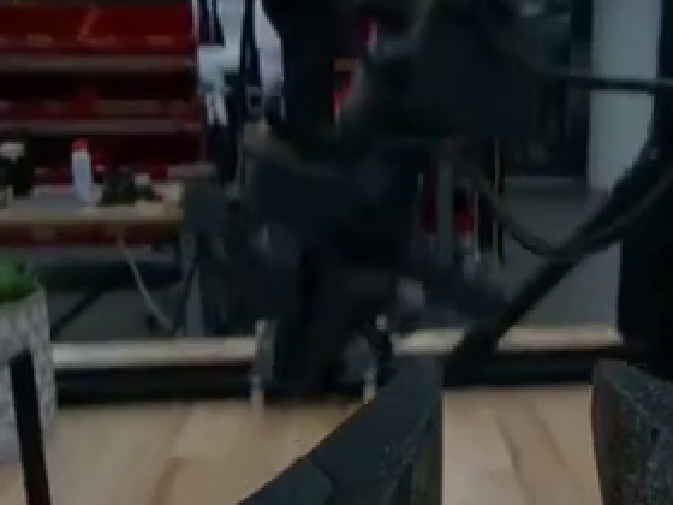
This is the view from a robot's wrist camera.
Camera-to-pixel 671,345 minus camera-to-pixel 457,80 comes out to 397 mm.
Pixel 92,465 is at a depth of 639 mm.
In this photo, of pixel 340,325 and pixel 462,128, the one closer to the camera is pixel 462,128.
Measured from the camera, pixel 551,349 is 796 mm away.
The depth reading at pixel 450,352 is 774 mm.
